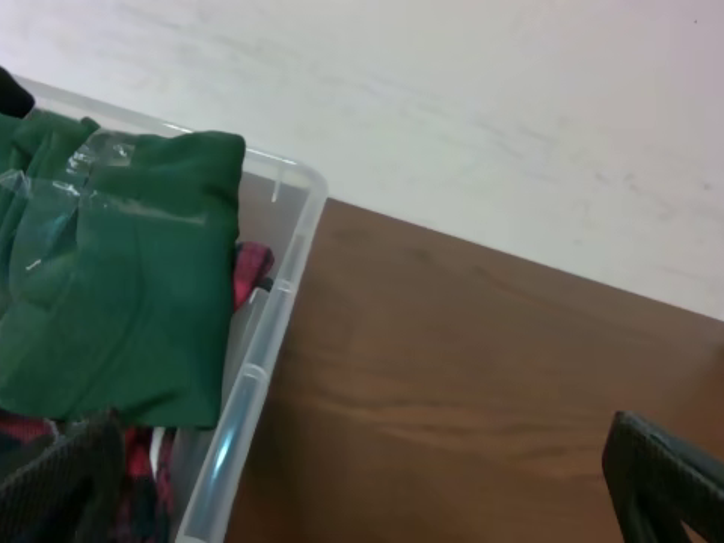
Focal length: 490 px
> Camera-to-green cloth near 65,273 range? Round it.
Depth: 0.15m.
> Camera-to-surface at 711,328 range? Round it.
Depth: 0.63m.
> Camera-to-surface at 377,281 range? Round it.
Depth: 0.49m.
> Camera-to-surface at 273,125 range? Round it.
Depth: 0.56m.
> Camera-to-surface at 115,314 range? Round it.
Depth: 0.15m.
